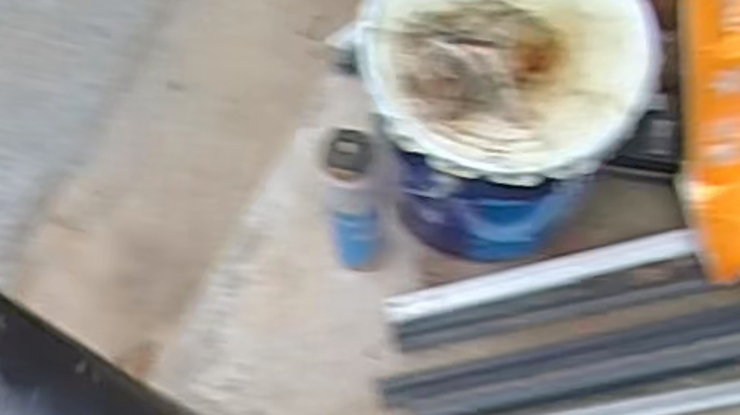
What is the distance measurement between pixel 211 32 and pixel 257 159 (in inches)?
10.71

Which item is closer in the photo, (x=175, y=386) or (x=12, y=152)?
(x=175, y=386)

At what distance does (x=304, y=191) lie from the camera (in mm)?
1282

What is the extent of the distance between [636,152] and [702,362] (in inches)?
11.18

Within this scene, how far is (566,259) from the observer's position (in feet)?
4.148

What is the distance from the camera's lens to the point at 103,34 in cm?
159.7

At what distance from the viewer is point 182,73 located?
5.068ft

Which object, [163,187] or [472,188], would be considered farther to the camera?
[163,187]

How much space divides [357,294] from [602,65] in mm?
434

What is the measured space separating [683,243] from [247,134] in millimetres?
647

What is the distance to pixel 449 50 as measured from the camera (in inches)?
39.56

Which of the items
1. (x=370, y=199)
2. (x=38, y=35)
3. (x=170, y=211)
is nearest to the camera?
(x=370, y=199)

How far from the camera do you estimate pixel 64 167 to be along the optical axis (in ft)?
4.917

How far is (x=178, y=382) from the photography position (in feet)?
4.010

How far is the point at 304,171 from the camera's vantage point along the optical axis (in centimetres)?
128.3

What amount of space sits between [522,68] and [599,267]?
1.199ft

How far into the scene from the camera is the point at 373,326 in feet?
4.016

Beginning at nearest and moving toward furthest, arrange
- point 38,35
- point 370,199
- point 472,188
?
point 472,188
point 370,199
point 38,35

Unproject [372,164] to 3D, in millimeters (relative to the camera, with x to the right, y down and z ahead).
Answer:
(2, -47, 1041)

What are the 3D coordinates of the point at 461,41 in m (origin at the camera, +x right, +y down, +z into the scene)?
(0.096, -0.174, 1.008)

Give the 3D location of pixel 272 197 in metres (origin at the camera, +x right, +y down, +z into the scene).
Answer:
(-0.132, -0.013, 1.291)

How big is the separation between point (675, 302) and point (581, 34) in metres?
0.425
